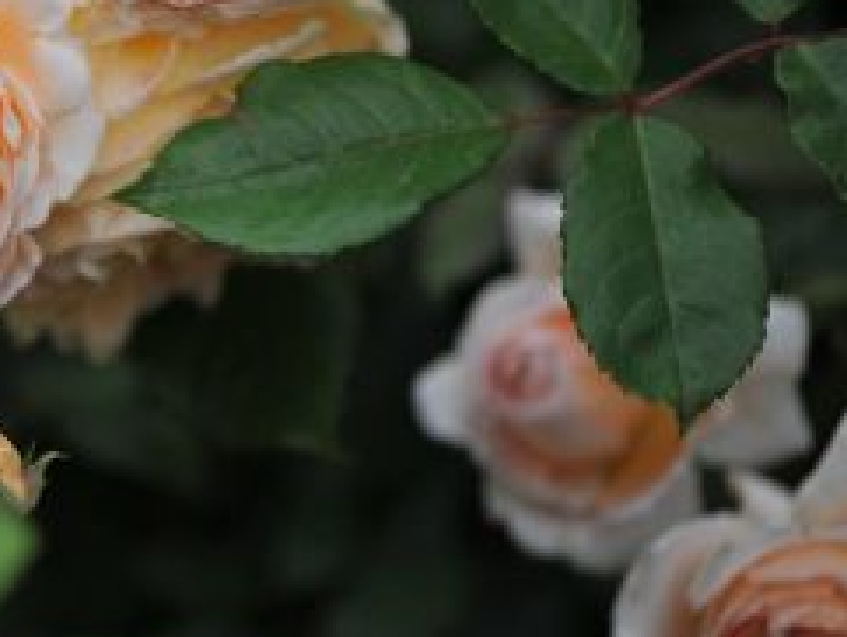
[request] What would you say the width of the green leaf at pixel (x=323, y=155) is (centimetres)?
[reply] Approximately 3.2cm
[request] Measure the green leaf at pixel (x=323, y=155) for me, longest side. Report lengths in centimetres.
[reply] Approximately 6.3cm
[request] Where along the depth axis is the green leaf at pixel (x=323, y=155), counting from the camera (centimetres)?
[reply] Approximately 67.8cm
